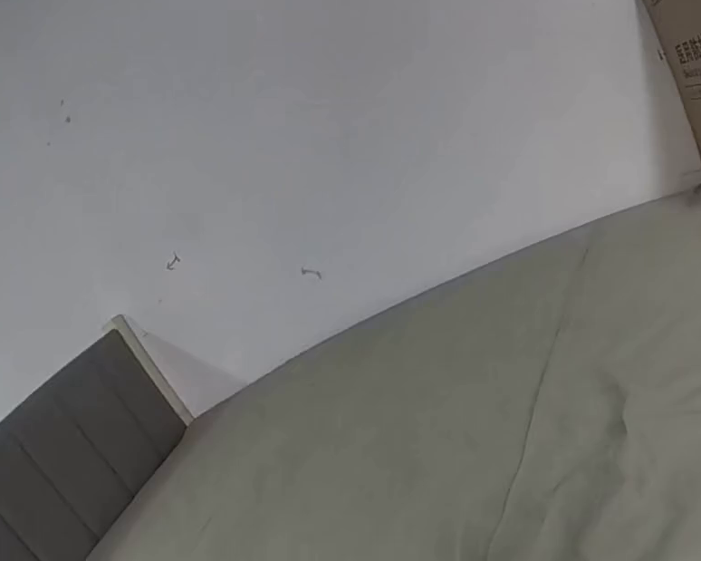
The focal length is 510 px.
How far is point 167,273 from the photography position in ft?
4.700

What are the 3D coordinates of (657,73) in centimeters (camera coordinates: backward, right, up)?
(-95.1, 59.6, 49.4)

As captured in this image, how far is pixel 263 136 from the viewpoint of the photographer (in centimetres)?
125.1

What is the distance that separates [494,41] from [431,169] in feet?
1.035

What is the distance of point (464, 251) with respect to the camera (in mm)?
1185

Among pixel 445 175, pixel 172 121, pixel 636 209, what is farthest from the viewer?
pixel 172 121

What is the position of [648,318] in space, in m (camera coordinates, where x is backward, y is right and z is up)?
(-0.502, 0.321, -0.029)

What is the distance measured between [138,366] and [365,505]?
1173mm

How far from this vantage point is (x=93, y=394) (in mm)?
1275

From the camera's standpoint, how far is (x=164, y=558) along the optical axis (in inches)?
26.85

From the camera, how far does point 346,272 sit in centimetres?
128.3

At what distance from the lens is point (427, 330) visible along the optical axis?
0.902 metres

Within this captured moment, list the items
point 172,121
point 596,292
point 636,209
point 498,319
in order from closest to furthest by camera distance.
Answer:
1. point 596,292
2. point 498,319
3. point 636,209
4. point 172,121

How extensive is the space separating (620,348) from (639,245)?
0.365 m

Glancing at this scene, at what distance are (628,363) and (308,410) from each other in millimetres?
567

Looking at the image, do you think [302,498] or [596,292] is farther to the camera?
[596,292]

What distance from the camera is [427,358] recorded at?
2.489 ft

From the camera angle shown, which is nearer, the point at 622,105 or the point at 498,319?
the point at 498,319

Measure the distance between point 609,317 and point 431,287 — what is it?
685mm

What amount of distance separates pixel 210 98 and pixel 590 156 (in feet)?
2.953

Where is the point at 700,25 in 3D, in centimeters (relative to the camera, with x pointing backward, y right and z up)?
(-67.7, 50.4, 47.2)

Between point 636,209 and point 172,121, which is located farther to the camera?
point 172,121

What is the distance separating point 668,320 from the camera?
0.475 meters
